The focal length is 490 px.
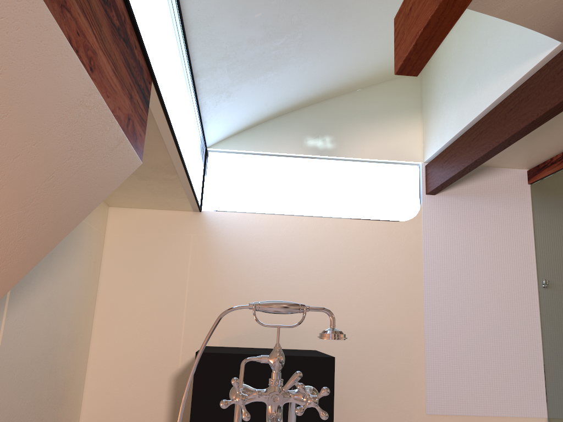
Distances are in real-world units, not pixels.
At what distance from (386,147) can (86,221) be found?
9.06ft

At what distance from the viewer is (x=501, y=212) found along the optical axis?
458cm

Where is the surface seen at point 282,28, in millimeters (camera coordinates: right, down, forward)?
(5, -1332, 3217)

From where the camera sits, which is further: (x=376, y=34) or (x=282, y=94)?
(x=282, y=94)

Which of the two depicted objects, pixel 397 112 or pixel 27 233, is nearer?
pixel 27 233

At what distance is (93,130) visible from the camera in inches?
56.4

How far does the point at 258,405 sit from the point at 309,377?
14.2 inches

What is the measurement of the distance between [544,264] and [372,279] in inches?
61.1

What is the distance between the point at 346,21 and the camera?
3.48 meters

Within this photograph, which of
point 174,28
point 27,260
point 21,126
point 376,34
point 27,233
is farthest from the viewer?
point 376,34

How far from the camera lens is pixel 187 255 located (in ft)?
13.9

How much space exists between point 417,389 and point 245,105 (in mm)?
2827

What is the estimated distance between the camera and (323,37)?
355cm

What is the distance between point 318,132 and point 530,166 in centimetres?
205

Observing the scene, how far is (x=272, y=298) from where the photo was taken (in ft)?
13.9

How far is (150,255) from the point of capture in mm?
4221

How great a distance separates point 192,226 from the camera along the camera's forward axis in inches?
170

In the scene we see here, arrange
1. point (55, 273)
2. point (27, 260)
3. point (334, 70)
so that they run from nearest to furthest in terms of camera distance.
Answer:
1. point (27, 260)
2. point (55, 273)
3. point (334, 70)

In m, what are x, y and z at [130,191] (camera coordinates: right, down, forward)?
(-1.16, -0.30, 3.74)

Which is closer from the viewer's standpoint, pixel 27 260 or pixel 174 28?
pixel 27 260

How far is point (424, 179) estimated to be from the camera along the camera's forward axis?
4595 mm

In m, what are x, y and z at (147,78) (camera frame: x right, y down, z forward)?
(-0.52, -0.60, 1.91)

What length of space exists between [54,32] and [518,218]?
14.7ft
